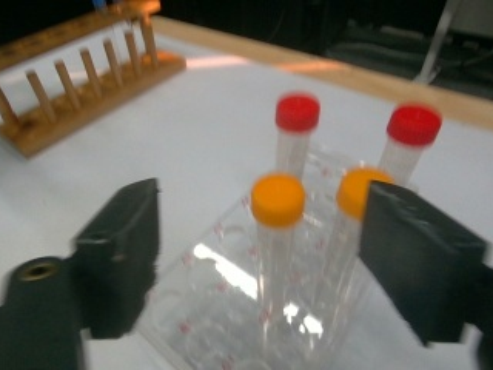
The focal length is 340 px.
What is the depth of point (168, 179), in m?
0.31
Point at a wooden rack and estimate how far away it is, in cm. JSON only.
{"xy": [34, 128], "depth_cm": 35.9}
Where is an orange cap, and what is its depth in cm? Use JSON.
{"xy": [276, 193], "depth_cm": 12.7}
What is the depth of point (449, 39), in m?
1.76
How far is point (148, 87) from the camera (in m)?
0.43
